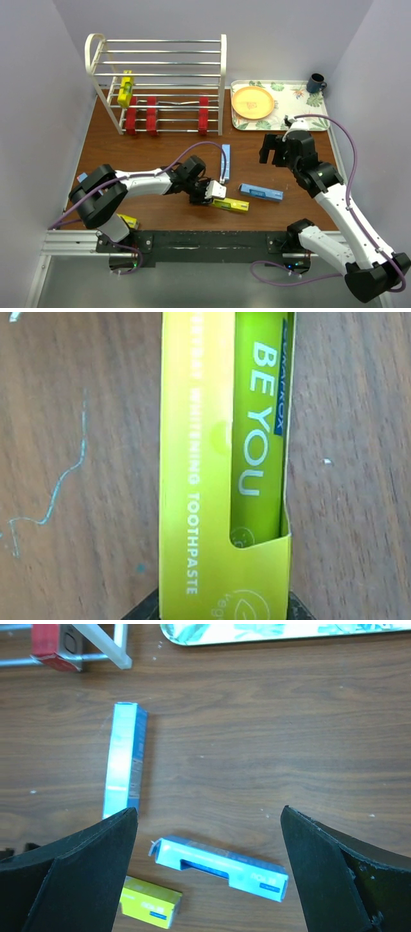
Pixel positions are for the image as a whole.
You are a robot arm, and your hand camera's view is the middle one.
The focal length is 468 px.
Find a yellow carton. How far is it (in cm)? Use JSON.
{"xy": [227, 472], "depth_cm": 11.4}
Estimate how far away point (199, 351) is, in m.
0.111
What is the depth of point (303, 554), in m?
0.155
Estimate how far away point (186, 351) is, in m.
0.111
